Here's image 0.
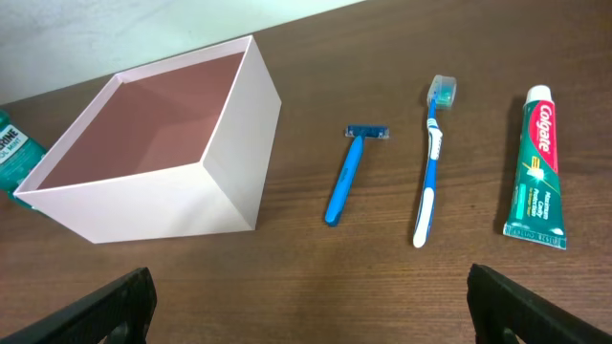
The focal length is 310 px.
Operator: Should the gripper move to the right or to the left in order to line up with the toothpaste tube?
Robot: right
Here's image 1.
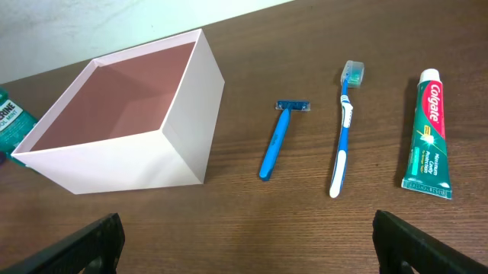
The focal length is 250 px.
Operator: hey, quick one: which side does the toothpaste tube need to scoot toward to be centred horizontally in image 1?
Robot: left
